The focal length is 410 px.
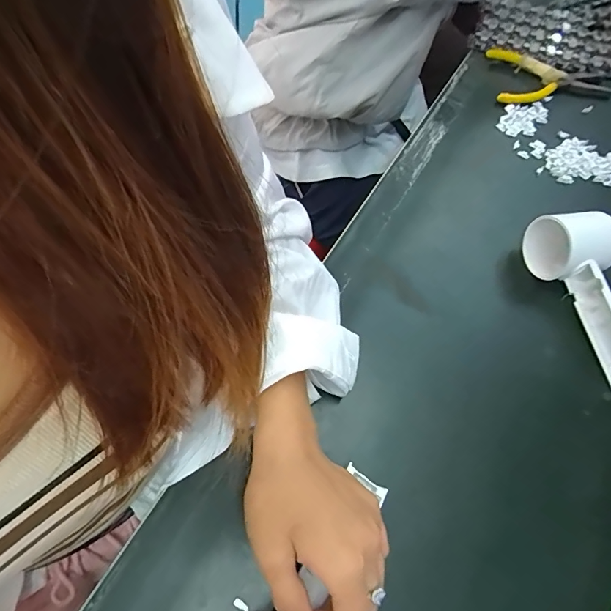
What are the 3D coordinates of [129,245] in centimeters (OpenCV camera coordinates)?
(-5.5, -1.9, 12.6)

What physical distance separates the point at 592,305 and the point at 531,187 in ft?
0.51

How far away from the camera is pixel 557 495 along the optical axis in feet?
1.09

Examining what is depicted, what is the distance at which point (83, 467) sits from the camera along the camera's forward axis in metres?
0.16

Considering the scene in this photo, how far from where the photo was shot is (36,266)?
110 mm

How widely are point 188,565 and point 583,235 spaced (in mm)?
447

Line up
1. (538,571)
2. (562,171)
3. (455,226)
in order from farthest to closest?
(562,171)
(455,226)
(538,571)

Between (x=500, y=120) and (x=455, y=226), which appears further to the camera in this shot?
(x=500, y=120)

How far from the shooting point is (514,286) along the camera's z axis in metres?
0.40

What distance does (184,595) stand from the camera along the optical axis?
26.8cm

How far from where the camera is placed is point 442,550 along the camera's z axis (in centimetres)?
33.5

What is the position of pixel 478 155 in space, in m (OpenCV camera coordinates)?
(0.192, -0.167, 0.465)

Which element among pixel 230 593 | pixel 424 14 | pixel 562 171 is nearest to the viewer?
pixel 230 593

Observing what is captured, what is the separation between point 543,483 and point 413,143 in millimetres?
352

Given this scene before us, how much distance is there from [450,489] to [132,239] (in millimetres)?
337

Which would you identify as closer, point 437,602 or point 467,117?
point 437,602

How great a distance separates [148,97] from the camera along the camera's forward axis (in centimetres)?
11.3

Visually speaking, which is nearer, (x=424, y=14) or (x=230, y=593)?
(x=230, y=593)

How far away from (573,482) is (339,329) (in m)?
0.22

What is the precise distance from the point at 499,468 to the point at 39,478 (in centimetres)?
33.6

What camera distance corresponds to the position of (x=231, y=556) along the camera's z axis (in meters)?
0.28

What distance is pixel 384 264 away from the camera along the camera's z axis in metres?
0.39

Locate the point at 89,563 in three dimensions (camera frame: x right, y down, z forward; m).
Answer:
(-0.180, 0.215, 0.336)
